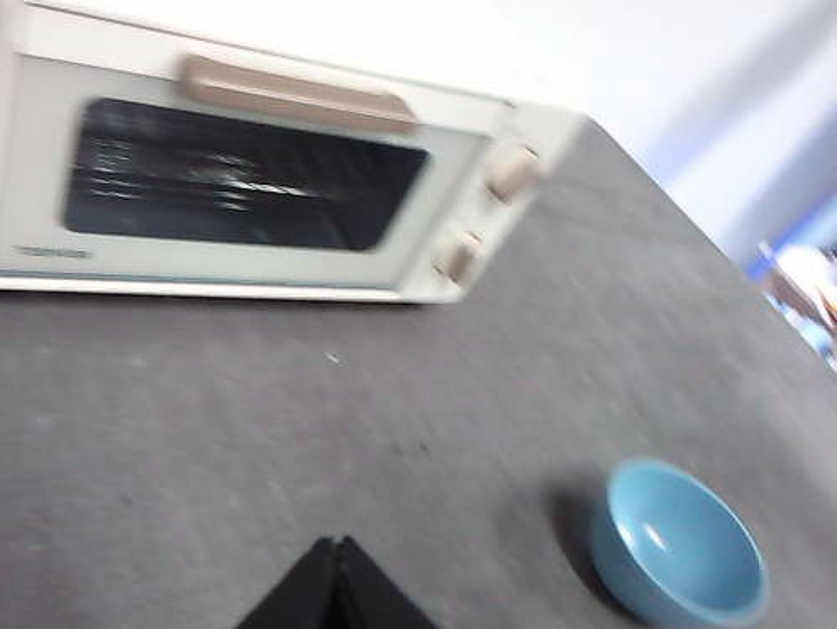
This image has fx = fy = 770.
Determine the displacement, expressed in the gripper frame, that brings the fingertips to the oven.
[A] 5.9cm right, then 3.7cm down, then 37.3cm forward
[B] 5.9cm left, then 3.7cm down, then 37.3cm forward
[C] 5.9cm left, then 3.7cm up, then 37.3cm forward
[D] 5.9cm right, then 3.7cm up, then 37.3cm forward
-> C
